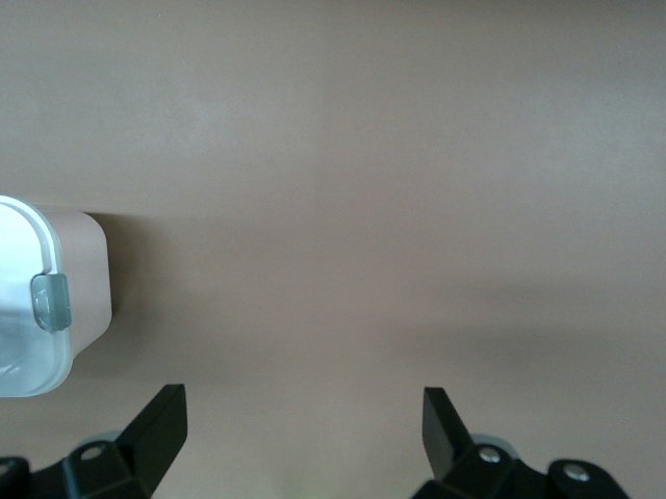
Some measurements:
<question>How distant is the spot at x=276, y=19 from the spot at x=400, y=430?
1. 63 centimeters 2. 33 centimeters 3. 221 centimeters 4. 118 centimeters</question>
<answer>1</answer>
<question>Okay, the spot at x=191, y=455 versus the spot at x=276, y=19: which one's closer to the camera?
1. the spot at x=276, y=19 2. the spot at x=191, y=455</question>
<answer>1</answer>
<question>Estimate how far from the lens the spot at x=121, y=49 is.
1. 55 centimeters 2. 91 centimeters 3. 152 centimeters 4. 253 centimeters</question>
<answer>1</answer>
<question>Let me know whether the spot at x=400, y=430 is farther from the camera than 100 centimeters.
1. Yes 2. No</question>
<answer>2</answer>
<question>At what distance from the camera does the spot at x=486, y=439 appear?
1. 61 centimeters 2. 87 centimeters</question>
<answer>1</answer>
<question>the depth at the spot at x=645, y=137?
1. 54 centimeters 2. 107 centimeters 3. 27 centimeters</question>
<answer>1</answer>
<question>How far away does the spot at x=600, y=259 sit from the point where this was shot?
1. 107 centimeters 2. 31 centimeters 3. 57 centimeters 4. 199 centimeters</question>
<answer>3</answer>
<question>Could you work out the distance between the spot at x=191, y=455 and the spot at x=486, y=439?
1. 11 centimeters 2. 47 centimeters 3. 23 centimeters</question>
<answer>2</answer>
